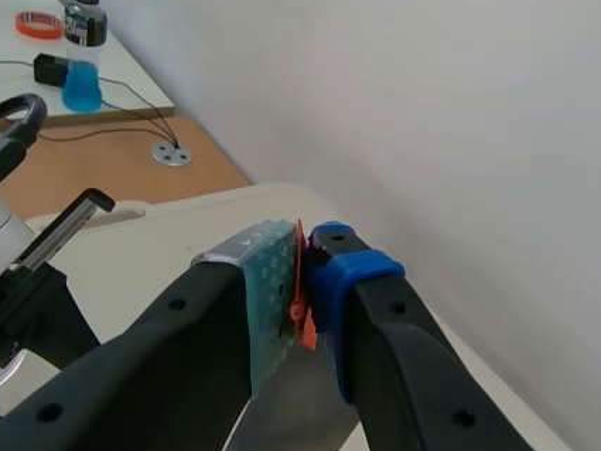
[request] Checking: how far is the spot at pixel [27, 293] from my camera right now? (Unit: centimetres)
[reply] about 21.3 centimetres
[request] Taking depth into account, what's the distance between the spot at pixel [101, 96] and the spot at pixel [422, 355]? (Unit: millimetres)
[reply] about 1119 millimetres
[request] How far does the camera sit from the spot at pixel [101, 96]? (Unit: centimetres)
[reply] about 109.0 centimetres
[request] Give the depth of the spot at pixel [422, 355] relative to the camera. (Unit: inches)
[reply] about 3.0 inches
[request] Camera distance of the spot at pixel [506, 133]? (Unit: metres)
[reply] about 0.629 metres
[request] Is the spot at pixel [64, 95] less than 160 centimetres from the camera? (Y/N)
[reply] Y
